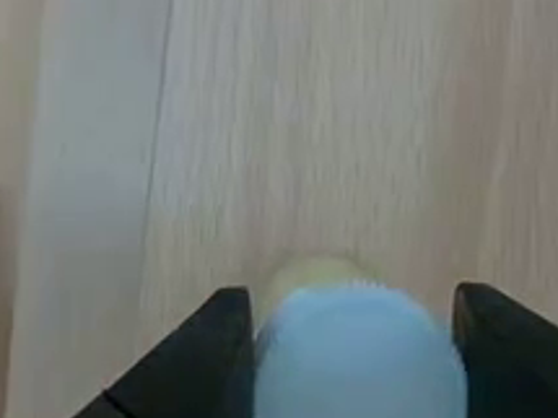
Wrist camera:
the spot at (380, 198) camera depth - 15.7cm
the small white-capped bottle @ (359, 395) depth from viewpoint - 9.7cm
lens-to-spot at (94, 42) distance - 20.4cm
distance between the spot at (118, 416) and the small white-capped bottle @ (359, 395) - 3.5cm
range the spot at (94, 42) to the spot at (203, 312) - 12.4cm
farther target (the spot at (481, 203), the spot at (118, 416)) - The spot at (481, 203)
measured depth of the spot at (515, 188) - 15.5cm
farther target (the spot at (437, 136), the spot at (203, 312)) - The spot at (437, 136)
